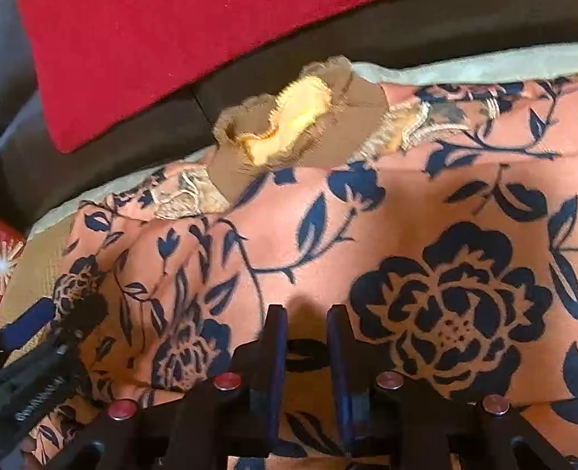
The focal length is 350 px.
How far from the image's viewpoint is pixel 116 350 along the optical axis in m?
0.220

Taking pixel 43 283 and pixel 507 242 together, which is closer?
pixel 507 242

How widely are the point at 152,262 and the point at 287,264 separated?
12.8 centimetres

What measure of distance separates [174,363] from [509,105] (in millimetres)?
236

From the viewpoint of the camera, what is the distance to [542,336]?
95mm

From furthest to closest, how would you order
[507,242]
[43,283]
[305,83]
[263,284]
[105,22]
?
[43,283] → [105,22] → [305,83] → [263,284] → [507,242]

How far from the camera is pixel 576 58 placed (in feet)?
0.531

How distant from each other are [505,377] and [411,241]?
0.219 ft

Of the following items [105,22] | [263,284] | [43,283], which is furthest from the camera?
[43,283]

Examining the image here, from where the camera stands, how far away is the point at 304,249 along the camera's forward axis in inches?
6.03

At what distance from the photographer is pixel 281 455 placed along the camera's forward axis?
117mm

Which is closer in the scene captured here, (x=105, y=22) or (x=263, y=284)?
(x=263, y=284)

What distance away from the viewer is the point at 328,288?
0.141 m

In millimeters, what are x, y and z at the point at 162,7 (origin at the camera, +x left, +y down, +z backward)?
(125, -218, -267)

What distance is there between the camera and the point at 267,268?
15.7cm

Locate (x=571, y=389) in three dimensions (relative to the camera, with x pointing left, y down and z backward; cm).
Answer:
(-9.7, 5.5, -8.1)

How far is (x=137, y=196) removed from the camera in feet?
1.023

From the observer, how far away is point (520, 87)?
166 millimetres

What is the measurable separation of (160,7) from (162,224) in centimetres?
21.4

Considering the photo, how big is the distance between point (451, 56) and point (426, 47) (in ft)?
0.068

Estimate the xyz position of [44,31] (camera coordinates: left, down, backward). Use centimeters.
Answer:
(32.6, -25.9, -31.1)

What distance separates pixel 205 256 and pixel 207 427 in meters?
0.128

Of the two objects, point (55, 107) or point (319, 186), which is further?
point (55, 107)
